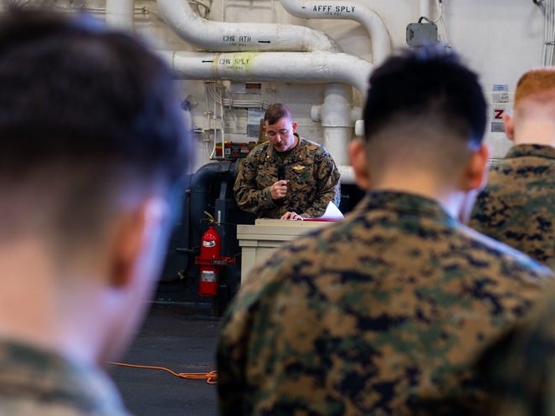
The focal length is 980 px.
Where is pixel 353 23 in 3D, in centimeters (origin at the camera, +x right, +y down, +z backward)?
(67, -163, -869)

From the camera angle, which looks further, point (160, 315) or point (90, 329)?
point (160, 315)

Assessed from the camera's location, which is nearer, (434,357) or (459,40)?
(434,357)

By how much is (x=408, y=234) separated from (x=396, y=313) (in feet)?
0.42

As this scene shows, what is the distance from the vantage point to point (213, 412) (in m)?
5.10

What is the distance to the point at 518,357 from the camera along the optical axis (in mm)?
597

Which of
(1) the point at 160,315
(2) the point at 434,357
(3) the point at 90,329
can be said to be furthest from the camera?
(1) the point at 160,315

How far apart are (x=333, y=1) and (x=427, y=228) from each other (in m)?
7.20

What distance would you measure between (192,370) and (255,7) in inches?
157

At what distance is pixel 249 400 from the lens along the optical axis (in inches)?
63.6

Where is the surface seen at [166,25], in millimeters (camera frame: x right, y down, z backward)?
(-1026, -1680, -9058)

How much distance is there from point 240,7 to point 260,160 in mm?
2694

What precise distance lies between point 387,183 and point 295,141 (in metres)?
5.01

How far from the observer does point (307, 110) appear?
876 centimetres

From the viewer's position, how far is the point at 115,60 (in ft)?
2.64

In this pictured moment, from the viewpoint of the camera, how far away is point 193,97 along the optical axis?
29.4 ft

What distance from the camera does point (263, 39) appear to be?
8.43 metres

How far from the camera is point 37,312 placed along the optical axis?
2.39 ft

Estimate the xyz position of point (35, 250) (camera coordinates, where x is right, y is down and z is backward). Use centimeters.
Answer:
(-18, 3, -74)

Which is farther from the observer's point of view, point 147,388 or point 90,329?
point 147,388

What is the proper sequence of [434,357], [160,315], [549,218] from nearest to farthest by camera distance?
[434,357]
[549,218]
[160,315]

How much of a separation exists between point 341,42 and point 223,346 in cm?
728

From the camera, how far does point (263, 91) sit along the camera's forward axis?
347 inches
